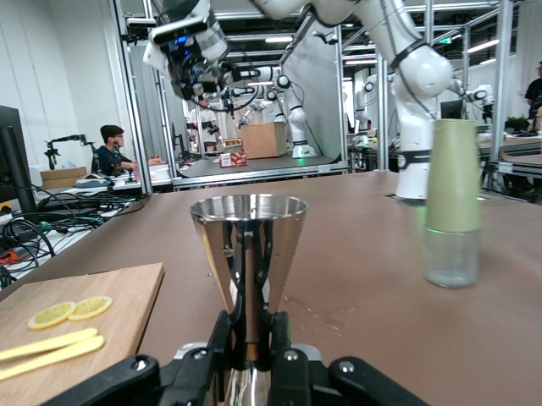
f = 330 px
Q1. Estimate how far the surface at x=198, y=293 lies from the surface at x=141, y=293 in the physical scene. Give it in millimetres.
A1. ~85 millimeters.

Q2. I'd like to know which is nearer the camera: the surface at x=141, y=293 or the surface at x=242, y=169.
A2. The surface at x=141, y=293.

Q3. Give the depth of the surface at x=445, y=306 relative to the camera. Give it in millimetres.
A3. ~422 millimeters.

